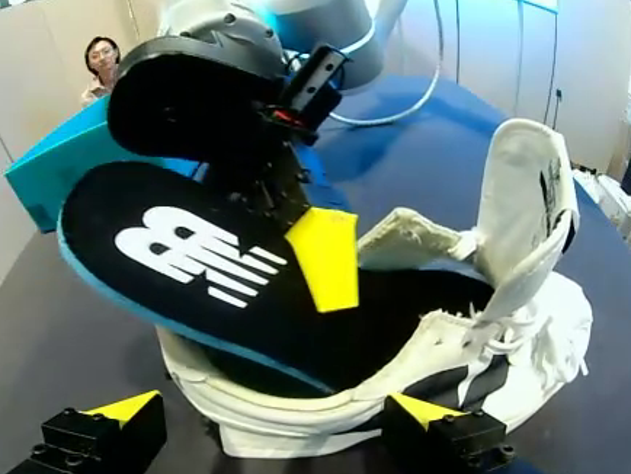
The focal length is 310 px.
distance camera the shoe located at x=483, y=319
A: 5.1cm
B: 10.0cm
B
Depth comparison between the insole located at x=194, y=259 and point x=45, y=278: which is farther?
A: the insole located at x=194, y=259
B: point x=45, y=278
B
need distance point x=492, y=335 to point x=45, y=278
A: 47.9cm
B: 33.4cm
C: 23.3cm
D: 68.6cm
A
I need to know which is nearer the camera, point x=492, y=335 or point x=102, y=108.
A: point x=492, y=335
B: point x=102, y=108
A
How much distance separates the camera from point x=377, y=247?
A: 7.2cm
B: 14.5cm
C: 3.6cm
B
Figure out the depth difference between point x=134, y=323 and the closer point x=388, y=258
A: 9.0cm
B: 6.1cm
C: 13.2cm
A
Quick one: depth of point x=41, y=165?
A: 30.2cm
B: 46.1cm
A
